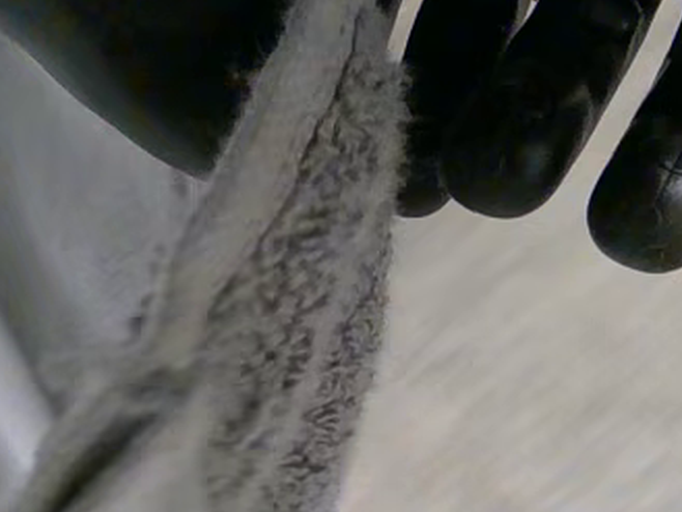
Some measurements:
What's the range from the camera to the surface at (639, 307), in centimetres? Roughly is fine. 51
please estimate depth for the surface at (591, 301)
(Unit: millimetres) 522
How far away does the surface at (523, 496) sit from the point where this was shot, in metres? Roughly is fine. 0.52
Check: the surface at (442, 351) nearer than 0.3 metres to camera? No.
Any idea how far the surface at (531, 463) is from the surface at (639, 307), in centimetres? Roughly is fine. 12
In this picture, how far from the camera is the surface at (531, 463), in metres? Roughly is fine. 0.52
